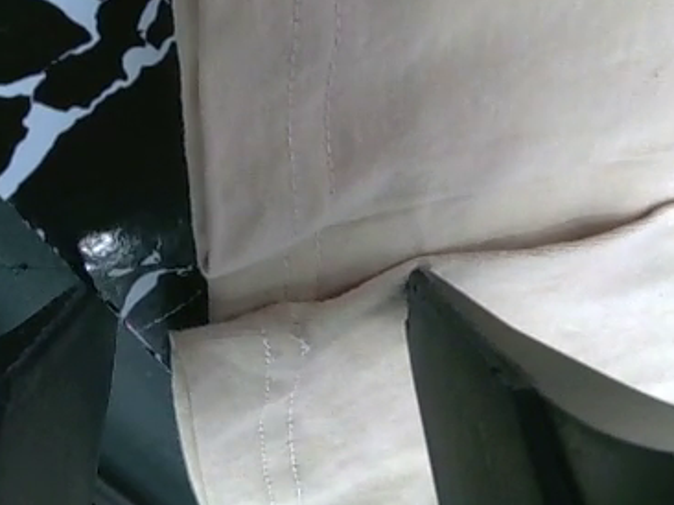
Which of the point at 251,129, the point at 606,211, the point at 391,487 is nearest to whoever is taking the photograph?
the point at 251,129

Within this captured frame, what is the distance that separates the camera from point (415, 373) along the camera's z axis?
15.1cm

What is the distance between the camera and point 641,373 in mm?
197

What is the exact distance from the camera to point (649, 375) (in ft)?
0.65

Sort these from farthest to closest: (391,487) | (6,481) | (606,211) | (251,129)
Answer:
(391,487) > (606,211) > (251,129) > (6,481)

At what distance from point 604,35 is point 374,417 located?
95mm

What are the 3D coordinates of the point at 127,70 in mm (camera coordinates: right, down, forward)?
(-32, -28, 105)

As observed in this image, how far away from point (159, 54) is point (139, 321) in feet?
0.18

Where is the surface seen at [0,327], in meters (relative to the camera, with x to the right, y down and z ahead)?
(-0.064, 0.014, 0.133)

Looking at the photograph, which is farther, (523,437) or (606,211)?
(606,211)

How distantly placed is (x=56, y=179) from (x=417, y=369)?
0.08 meters

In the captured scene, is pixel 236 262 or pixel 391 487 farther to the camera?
pixel 391 487

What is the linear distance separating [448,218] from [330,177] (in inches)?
1.15

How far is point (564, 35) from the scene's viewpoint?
0.12 metres

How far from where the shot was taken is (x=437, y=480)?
0.437 feet

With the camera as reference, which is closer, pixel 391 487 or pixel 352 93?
pixel 352 93

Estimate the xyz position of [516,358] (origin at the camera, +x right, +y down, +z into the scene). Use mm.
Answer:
(24, 14, 100)

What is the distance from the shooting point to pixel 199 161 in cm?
11.1

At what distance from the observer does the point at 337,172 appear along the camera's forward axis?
125 millimetres

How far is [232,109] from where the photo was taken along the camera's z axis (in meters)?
0.11

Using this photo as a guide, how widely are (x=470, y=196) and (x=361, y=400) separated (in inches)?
2.10

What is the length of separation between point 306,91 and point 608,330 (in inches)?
4.28

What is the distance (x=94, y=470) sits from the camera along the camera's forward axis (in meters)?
0.13
